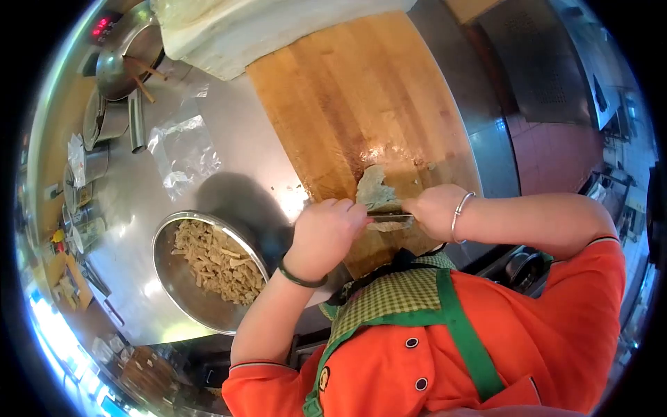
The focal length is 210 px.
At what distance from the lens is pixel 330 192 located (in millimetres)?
366

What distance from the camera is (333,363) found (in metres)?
0.175

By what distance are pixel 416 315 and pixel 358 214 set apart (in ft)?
0.455

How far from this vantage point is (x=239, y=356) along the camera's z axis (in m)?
0.227

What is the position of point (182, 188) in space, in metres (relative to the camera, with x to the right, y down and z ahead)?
(-0.339, -0.059, 0.364)

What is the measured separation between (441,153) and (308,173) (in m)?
0.245

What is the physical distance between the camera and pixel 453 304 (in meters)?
0.177

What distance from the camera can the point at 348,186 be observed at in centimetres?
36.5

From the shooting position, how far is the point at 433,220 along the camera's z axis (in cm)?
24.3

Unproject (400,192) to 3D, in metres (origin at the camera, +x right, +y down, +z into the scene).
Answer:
(0.110, -0.042, 0.376)

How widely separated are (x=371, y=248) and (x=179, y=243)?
40.0 centimetres

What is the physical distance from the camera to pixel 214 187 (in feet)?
1.394

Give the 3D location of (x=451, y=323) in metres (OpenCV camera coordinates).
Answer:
(0.103, 0.100, 0.158)

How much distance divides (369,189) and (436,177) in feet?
0.440

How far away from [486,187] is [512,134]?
1.604 ft

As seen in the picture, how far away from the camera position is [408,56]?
0.291 m

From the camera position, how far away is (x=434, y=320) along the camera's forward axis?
0.172 metres
